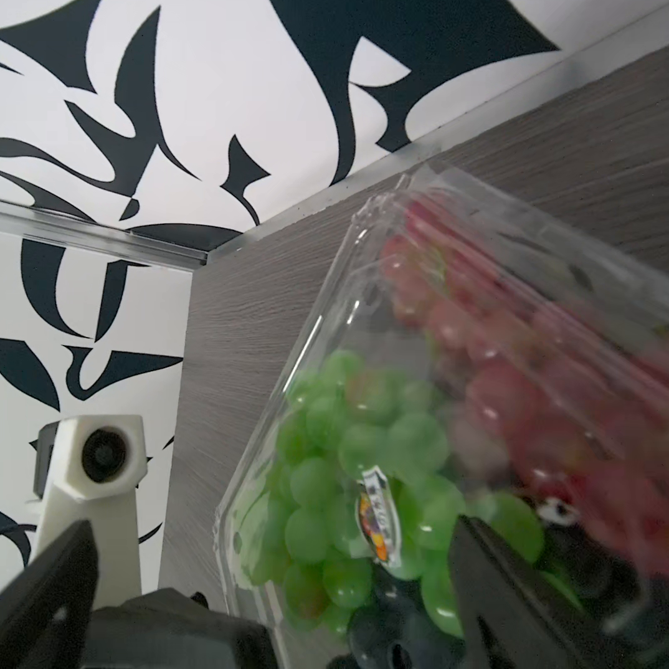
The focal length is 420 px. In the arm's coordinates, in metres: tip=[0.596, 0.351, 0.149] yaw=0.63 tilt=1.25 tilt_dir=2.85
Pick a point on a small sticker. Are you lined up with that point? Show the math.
Small sticker: at (378, 522)
Where the gripper would land if lowered vertically: (429, 529)
Offset right in the picture ≈ -0.017 m
Offset up in the picture ≈ 0.000 m
Picture right, in the arm's axes = (cos(yaw), sin(yaw)) = (cos(0.63), sin(0.63)) = (0.808, 0.589)
Picture up, in the arm's axes = (-sin(yaw), cos(yaw)) = (-0.589, 0.808)
Move = offset right × picture right + offset up × picture up = -0.017 × (0.808, 0.589) + 0.000 × (-0.589, 0.808) = (-0.014, -0.010) m
New position = tip + move = (0.596, 0.351) + (-0.014, -0.010) = (0.582, 0.341) m
Length of the move = √((-0.014)² + (-0.010)²) = 0.017 m
Lined up (within 0.02 m)? 0.017 < 0.02, so yes
